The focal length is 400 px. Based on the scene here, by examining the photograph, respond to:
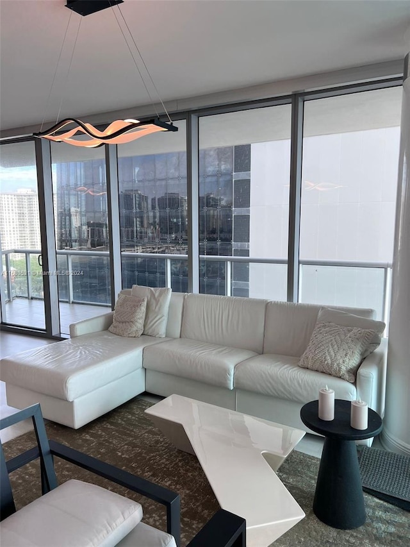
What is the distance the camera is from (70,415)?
2832mm

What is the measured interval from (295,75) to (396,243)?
1.71 m

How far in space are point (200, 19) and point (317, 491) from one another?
9.02ft

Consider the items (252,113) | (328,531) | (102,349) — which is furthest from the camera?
(252,113)

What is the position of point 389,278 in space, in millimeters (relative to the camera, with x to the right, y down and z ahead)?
(1780, 50, 3898)

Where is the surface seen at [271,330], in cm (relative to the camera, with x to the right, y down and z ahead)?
(57, 48, 342)

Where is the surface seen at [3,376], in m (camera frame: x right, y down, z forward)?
(-1.56, 0.80, 3.13)

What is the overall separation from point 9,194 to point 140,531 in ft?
17.0

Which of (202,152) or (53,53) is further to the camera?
(202,152)

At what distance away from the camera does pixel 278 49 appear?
2.90 m

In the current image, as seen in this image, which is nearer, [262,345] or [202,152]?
[262,345]

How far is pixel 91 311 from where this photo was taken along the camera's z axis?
5.26 meters

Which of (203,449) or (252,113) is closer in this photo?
(203,449)

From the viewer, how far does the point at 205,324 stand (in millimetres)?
3740

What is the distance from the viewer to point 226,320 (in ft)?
12.0

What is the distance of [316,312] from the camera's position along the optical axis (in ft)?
10.7

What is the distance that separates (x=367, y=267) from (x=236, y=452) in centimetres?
257

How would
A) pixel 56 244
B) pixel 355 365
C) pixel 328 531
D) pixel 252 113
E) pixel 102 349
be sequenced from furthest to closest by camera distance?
pixel 56 244 > pixel 252 113 > pixel 102 349 > pixel 355 365 > pixel 328 531

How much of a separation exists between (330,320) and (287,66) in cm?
204

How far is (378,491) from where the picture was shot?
2.19 metres

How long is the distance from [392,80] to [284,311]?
6.68 ft

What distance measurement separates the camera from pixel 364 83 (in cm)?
331

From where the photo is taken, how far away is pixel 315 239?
3986mm
